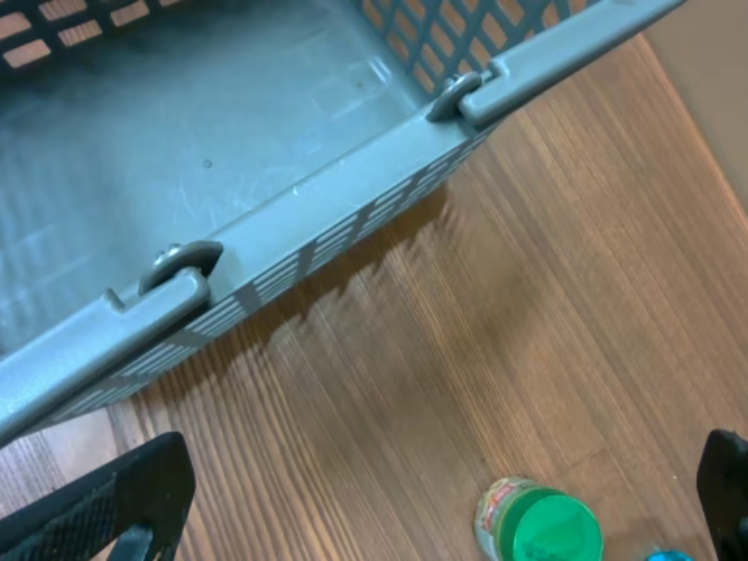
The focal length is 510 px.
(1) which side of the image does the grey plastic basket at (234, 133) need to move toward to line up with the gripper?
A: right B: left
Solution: A
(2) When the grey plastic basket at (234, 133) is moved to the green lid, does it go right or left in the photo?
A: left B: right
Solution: B
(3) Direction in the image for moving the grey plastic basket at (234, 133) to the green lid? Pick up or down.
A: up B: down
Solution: B
